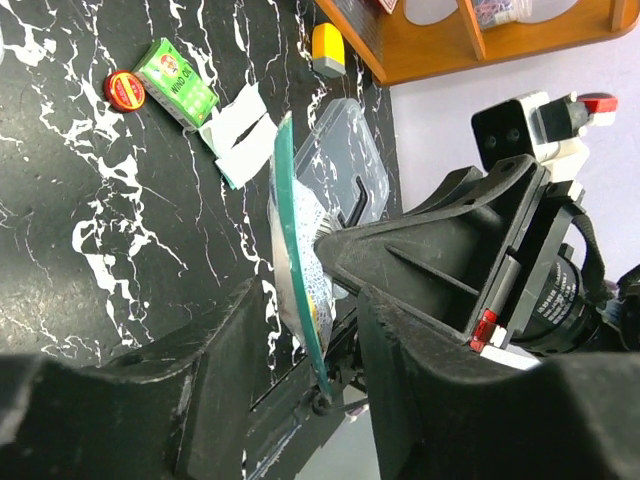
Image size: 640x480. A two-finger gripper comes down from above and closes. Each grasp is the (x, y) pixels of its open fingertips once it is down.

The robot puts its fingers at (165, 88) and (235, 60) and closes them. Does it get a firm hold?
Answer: No

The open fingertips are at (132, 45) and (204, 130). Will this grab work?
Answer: Yes

